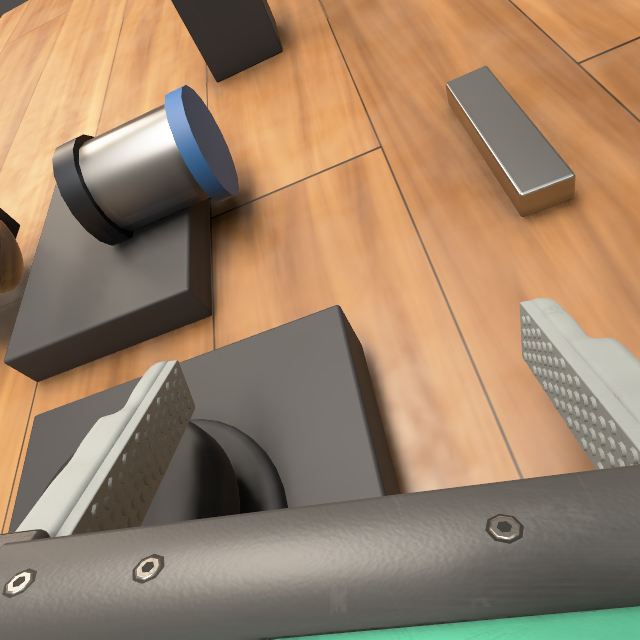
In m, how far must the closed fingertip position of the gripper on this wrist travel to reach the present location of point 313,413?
0.06

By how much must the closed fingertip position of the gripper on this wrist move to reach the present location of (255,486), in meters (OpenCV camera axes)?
(-0.034, 0.052, 0.029)

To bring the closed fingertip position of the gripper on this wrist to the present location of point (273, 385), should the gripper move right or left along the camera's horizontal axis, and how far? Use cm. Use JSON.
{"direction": "left", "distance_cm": 3.0}

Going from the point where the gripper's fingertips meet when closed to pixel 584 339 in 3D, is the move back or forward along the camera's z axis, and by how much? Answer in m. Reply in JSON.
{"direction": "back", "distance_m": 0.039}

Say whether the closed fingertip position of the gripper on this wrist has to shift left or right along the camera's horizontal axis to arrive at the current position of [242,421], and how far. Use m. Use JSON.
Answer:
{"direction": "left", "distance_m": 0.043}

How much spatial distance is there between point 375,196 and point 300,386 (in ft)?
0.54

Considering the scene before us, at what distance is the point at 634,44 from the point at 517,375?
255 millimetres

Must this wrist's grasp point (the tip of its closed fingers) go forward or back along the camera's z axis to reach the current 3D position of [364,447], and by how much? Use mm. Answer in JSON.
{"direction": "forward", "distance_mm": 31}

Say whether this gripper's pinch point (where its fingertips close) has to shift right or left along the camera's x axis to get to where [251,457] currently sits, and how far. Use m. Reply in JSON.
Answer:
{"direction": "left", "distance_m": 0.036}

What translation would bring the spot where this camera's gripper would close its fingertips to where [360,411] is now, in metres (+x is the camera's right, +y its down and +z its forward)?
(0.008, 0.025, 0.040)

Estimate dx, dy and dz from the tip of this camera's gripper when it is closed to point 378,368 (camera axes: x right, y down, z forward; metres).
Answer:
(0.022, 0.013, 0.095)

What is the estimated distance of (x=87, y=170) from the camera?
32.1cm

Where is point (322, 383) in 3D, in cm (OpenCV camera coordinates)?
(0.1, 2.8, 21.8)

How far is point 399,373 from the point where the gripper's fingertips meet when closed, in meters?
0.10

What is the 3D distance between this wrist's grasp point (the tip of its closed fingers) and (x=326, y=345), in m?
0.07

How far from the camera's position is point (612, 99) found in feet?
1.01

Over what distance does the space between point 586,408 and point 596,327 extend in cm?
13.7

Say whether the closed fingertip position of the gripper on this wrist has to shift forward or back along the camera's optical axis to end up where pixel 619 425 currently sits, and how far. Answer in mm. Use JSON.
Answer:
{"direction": "back", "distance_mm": 67}

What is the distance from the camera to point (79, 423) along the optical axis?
25.7 centimetres

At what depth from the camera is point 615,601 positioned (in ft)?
0.18
